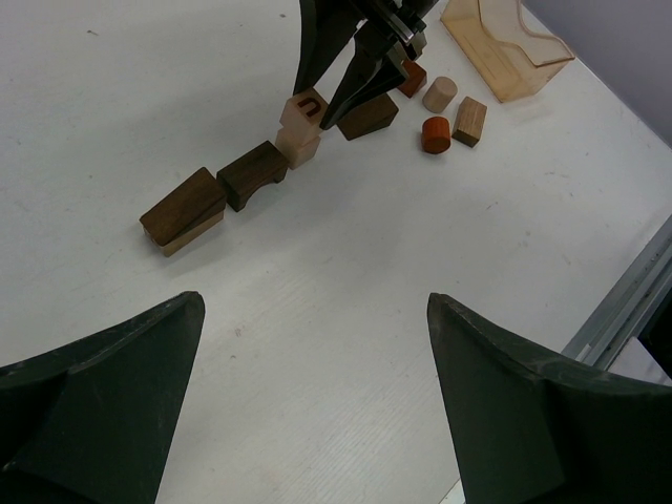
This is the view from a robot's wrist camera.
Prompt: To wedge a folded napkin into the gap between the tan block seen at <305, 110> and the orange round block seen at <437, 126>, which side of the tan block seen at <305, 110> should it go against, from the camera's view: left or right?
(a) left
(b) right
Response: b

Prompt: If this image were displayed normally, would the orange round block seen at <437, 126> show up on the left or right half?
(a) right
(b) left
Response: a

